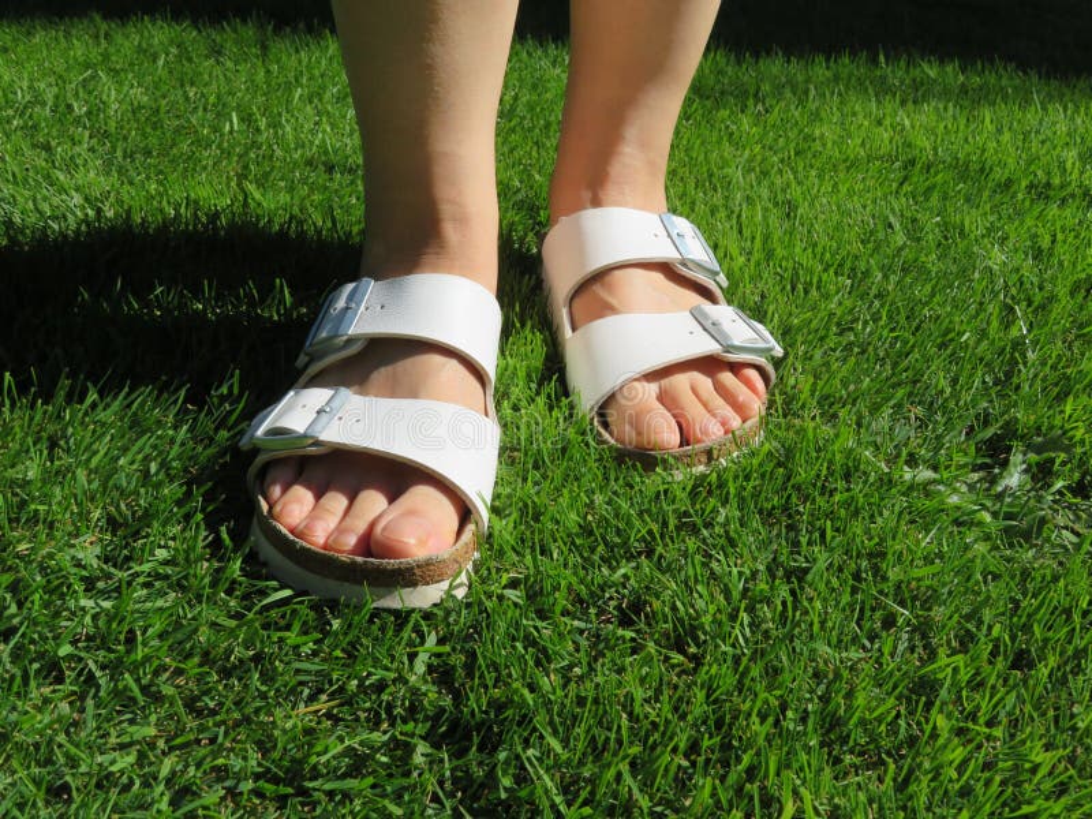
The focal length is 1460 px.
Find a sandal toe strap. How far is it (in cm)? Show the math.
Location: (659, 346)
Edges: (567, 362), (766, 329)
Span in the image = sqrt((766 - 567)^2 + (362 - 329)^2) = 202 px
Actual span ≈ 9.8 cm
Distance from the camera = focal length * actual span / span in the image = 1460 * 9.8 / 202 = 70.8 cm
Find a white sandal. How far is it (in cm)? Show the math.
Location: (385, 434)
Edges: (347, 598), (423, 273)
Span in the image = sqrt((423 - 347)^2 + (598 - 273)^2) = 334 px
Actual span ≈ 14.4 cm
Distance from the camera = focal length * actual span / span in the image = 1460 * 14.4 / 334 = 62.9 cm
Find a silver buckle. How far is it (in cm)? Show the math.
Location: (295, 437)
Edges: (240, 447), (351, 395)
Span in the image = sqrt((351 - 240)^2 + (447 - 395)^2) = 123 px
Actual span ≈ 5.2 cm
Distance from the camera = focal length * actual span / span in the image = 1460 * 5.2 / 123 = 61.7 cm
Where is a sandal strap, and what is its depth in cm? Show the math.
Location: (384, 436)
Edges: (258, 417), (496, 455)
Span in the image = sqrt((496 - 258)^2 + (455 - 417)^2) = 241 px
Actual span ≈ 10.3 cm
Distance from the camera = focal length * actual span / span in the image = 1460 * 10.3 / 241 = 62.4 cm
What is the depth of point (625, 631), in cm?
59.6
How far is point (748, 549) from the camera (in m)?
0.636
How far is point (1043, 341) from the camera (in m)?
0.798
